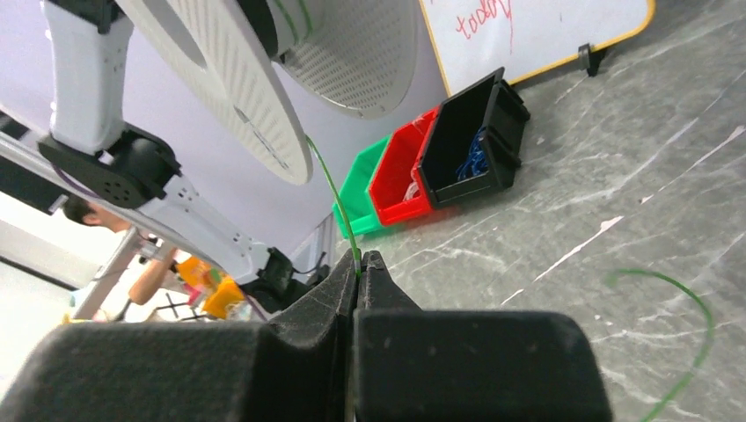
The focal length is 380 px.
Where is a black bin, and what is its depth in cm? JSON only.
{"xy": [500, 127], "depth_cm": 49.6}
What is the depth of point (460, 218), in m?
0.54
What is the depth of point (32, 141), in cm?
88.6
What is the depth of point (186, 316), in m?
3.12
